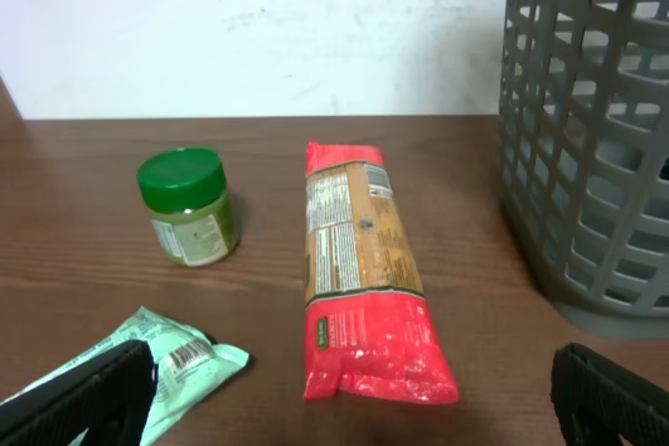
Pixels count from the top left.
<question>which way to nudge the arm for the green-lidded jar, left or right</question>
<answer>left</answer>
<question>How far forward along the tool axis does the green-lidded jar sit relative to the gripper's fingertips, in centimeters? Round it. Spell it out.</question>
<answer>twenty-three centimetres</answer>
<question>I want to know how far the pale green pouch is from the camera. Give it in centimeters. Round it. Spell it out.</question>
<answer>twenty-four centimetres</answer>
